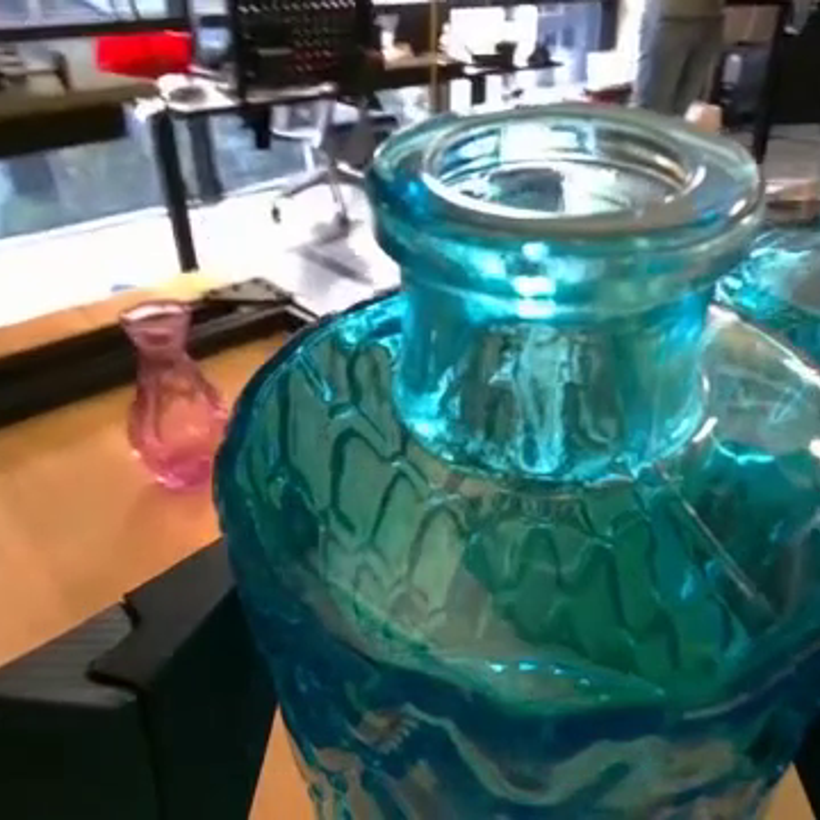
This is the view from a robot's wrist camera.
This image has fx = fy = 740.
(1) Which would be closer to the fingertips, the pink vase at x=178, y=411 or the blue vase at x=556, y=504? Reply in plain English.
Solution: The fingertips lie closer to one of the pink vase at x=178, y=411 and the blue vase at x=556, y=504: the blue vase.
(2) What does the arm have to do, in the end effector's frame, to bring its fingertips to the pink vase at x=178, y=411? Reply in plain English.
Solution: Measured from the fingertips in gripper coordinates, the pink vase at x=178, y=411 lies 16.6 cm to the left, 9.7 cm down and 30.6 cm forward.
